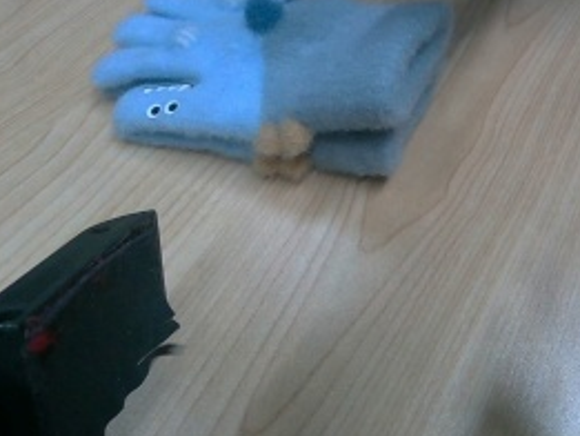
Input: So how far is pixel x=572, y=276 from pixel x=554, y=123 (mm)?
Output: 62
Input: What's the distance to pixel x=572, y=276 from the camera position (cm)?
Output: 12.7
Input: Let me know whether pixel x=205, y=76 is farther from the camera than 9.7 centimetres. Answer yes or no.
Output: yes
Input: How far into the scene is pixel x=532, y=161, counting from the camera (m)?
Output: 0.153
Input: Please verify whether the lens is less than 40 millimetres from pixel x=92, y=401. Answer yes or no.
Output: no
